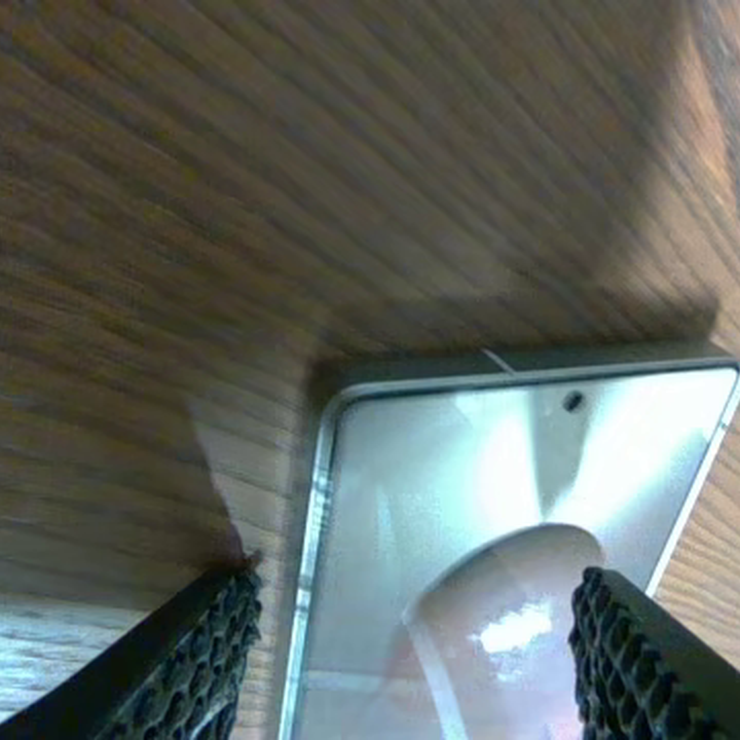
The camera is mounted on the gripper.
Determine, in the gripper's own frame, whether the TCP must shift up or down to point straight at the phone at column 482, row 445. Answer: up
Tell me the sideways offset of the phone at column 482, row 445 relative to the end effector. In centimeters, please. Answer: 1.1 cm to the right
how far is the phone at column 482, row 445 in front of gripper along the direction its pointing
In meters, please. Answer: 0.011 m
